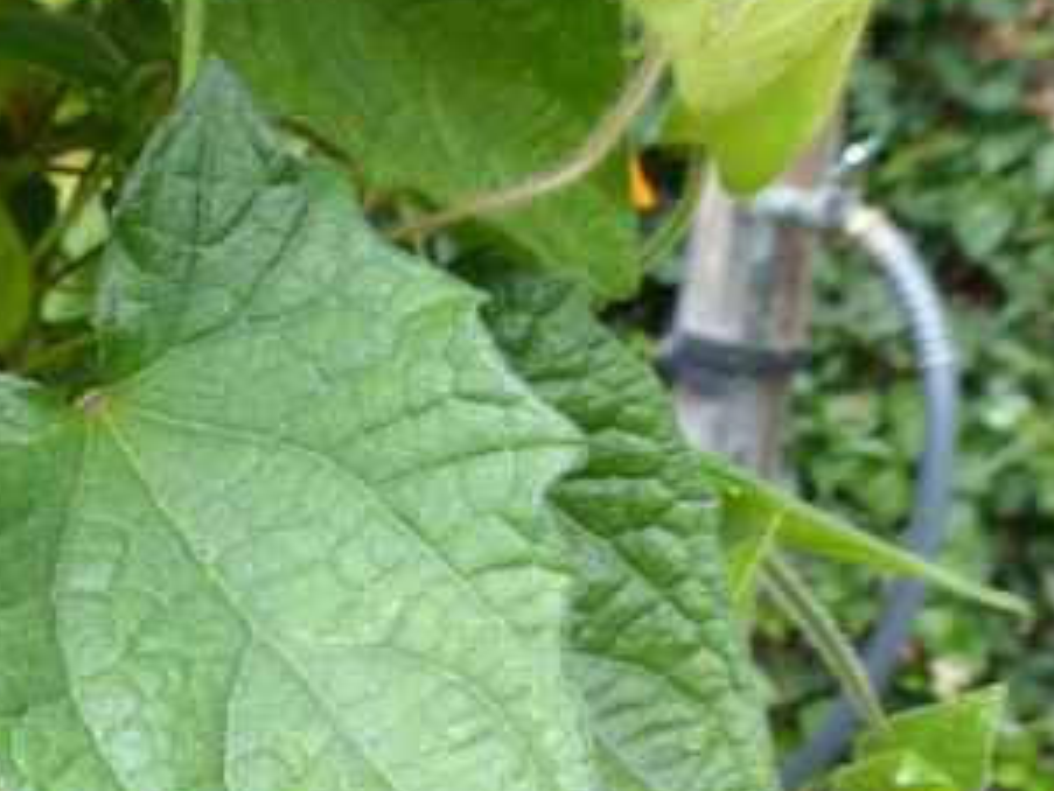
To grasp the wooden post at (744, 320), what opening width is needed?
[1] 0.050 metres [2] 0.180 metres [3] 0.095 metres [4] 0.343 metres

1

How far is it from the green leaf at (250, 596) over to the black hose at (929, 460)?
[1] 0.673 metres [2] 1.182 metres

1

